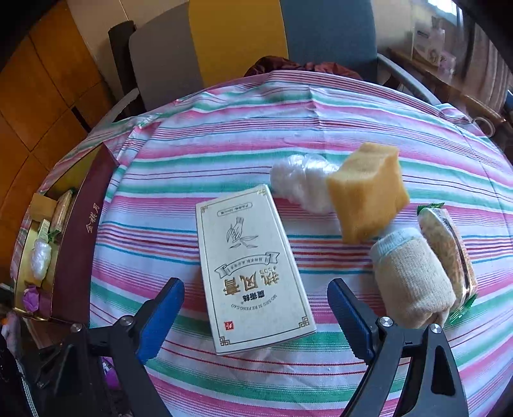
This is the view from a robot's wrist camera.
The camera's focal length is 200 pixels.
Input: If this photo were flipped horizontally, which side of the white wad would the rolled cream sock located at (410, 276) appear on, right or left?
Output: Left
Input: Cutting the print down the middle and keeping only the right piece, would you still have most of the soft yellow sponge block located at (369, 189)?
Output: Yes
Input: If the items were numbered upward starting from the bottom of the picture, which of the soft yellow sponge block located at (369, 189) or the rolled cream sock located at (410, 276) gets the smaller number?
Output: The rolled cream sock
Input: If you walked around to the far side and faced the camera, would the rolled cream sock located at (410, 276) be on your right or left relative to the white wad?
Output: Left
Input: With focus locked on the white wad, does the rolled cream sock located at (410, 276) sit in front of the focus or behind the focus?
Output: In front of the focus
